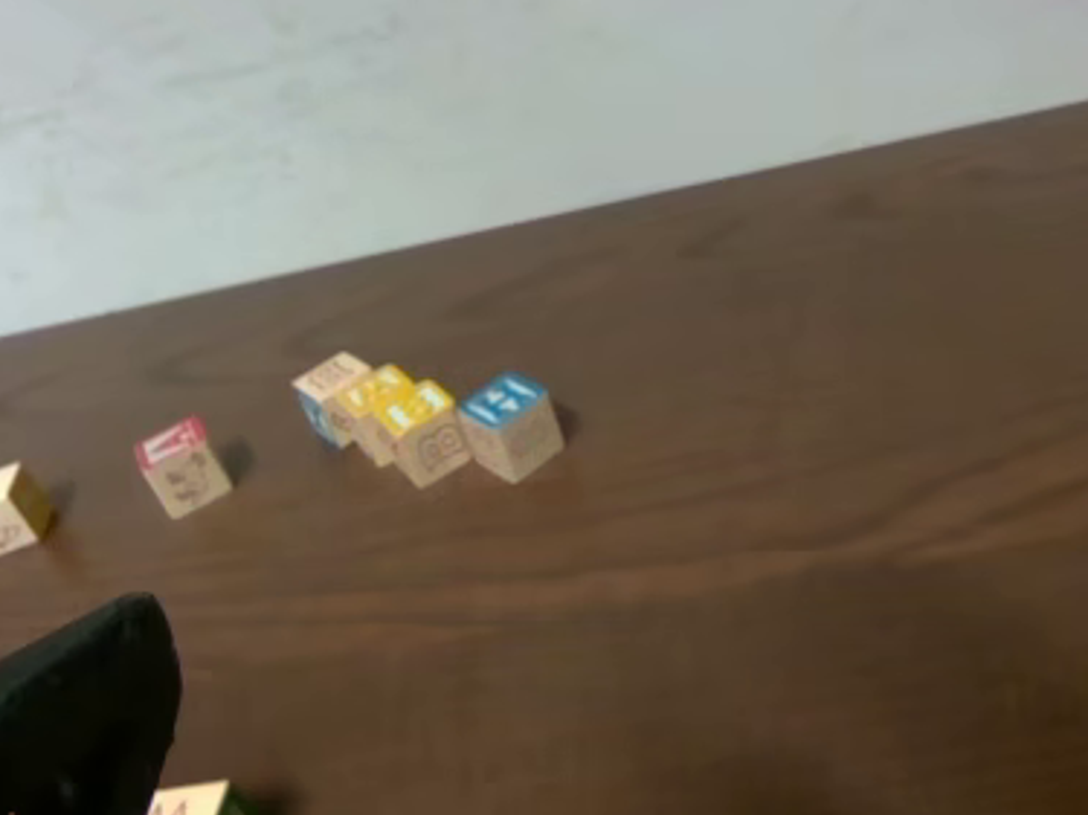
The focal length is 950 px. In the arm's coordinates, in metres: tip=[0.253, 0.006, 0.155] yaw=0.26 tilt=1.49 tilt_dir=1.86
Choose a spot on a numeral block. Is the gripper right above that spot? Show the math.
Numeral block: at (509, 419)
Spot straight below the gripper: below the image
Gap right in the image ≈ -0.082 m
Gap up in the image ≈ 0.246 m
Image right, in the arm's axes = (cos(yaw), sin(yaw)) = (cos(0.26), sin(0.26)) = (0.966, 0.257)
Image up, in the arm's axes = (-sin(yaw), cos(yaw)) = (-0.257, 0.966)
Move = gap right · image right + gap up · image up = -0.082 · (0.966, 0.257) + 0.246 · (-0.257, 0.966) = (-0.142, 0.217) m
Target = tip + move = (0.253, 0.006) + (-0.142, 0.217) = (0.111, 0.223) m
Length of the move = √((-0.142)² + 0.217²) = 0.259 m
Lined up (within 0.02 m)? 0.259 ≥ 0.02, so no
